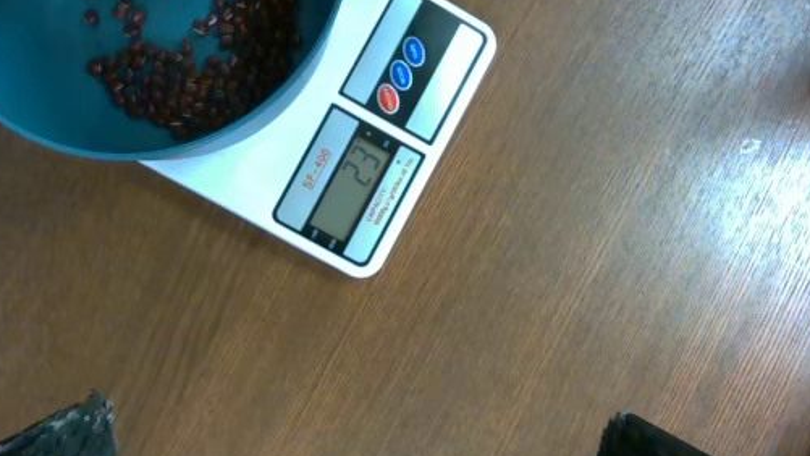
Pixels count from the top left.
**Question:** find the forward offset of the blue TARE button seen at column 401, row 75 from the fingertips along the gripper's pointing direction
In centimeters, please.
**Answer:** About 21.8 centimeters

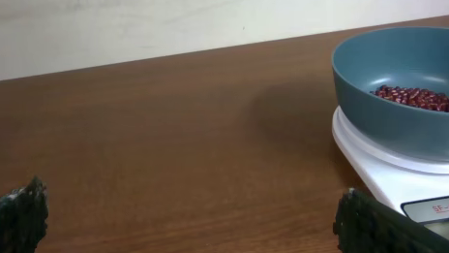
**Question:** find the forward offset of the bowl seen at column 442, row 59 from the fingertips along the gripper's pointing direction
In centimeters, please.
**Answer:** About 24.5 centimeters

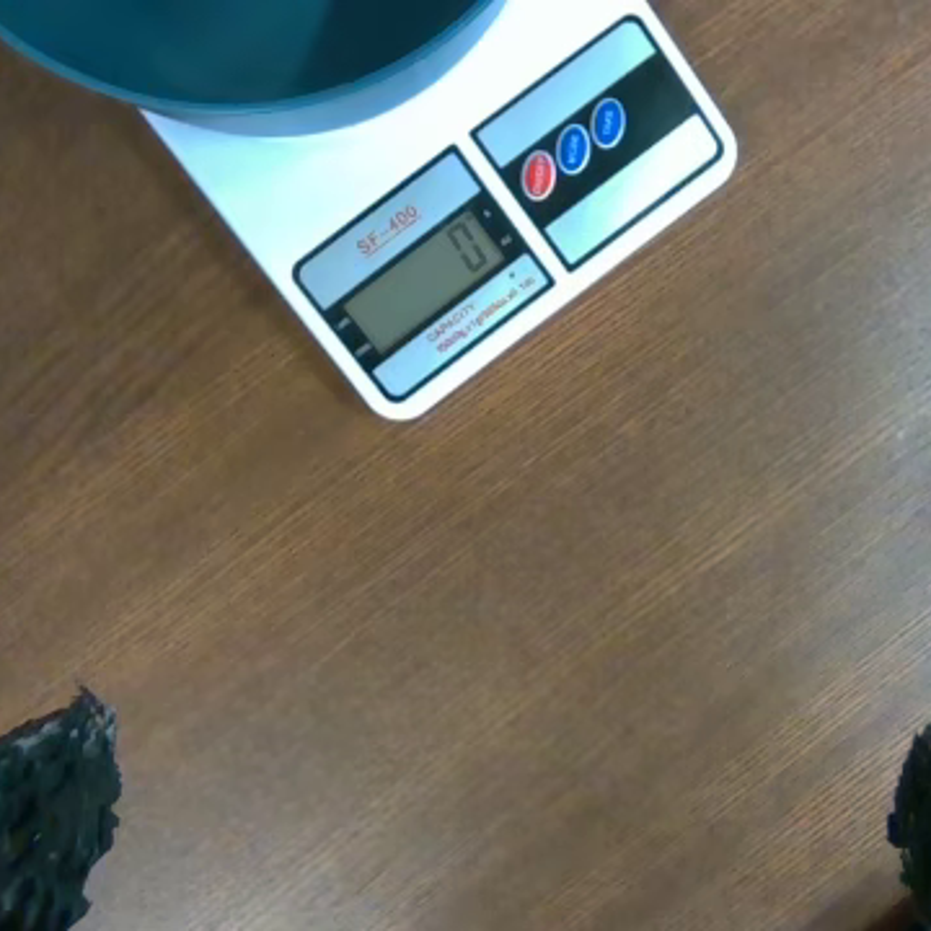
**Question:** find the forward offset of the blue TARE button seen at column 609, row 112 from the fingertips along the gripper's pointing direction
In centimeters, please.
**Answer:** About 22.9 centimeters

